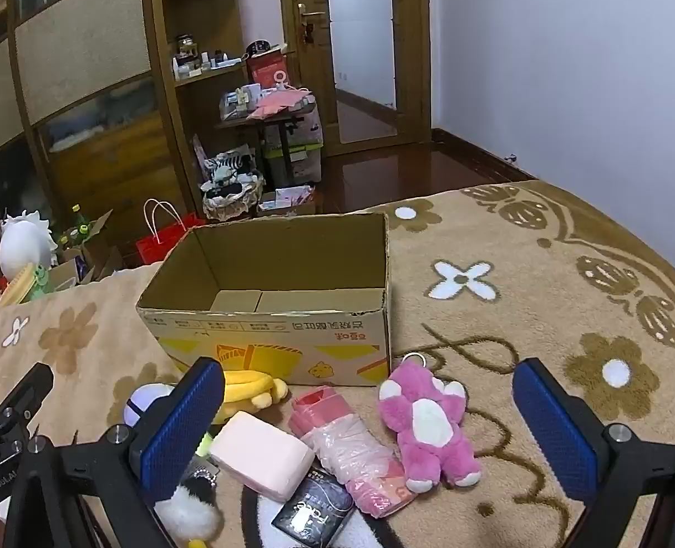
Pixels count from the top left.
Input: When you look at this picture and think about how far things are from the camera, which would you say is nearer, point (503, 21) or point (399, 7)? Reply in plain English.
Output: Point (503, 21) is closer to the camera.
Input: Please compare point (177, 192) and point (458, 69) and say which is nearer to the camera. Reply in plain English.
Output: Point (177, 192), by the look of it.
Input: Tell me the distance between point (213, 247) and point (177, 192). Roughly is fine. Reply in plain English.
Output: ~1.2 m
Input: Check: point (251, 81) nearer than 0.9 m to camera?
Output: No.
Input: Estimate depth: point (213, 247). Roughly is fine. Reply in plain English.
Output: Roughly 0.4 m from the viewpoint.
